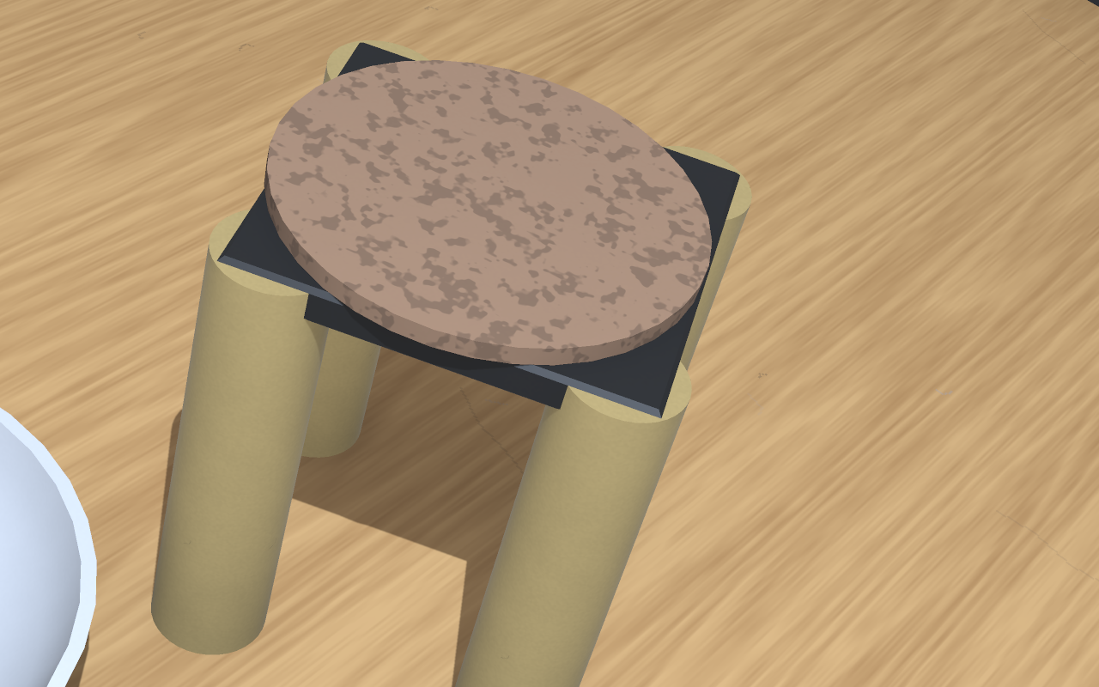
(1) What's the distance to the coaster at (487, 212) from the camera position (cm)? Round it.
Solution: Approx. 38 centimeters
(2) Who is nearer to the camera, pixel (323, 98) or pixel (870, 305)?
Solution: Pixel (323, 98)
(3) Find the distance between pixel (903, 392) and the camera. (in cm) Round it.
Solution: Approx. 54 centimeters
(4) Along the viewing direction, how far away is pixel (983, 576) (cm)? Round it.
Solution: Approx. 50 centimeters
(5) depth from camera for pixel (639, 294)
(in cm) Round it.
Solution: Approx. 38 centimeters
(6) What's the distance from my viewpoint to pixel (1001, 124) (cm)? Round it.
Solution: Approx. 66 centimeters
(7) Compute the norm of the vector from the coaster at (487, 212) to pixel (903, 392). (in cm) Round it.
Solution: Approx. 20 centimeters
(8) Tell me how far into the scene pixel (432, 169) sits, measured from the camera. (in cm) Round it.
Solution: Approx. 39 centimeters
